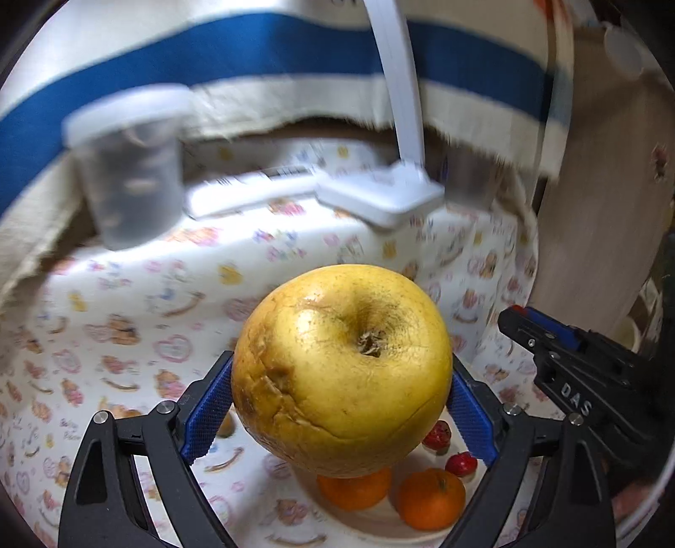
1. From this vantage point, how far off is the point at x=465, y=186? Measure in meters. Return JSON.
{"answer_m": 0.268}
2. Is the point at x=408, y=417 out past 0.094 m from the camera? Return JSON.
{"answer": false}
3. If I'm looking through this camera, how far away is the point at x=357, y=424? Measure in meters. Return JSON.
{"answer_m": 0.065}
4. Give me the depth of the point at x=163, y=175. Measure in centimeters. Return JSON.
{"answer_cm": 14.3}
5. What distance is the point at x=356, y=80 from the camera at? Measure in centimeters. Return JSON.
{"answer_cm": 21.6}
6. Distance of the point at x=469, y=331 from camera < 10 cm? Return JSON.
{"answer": false}
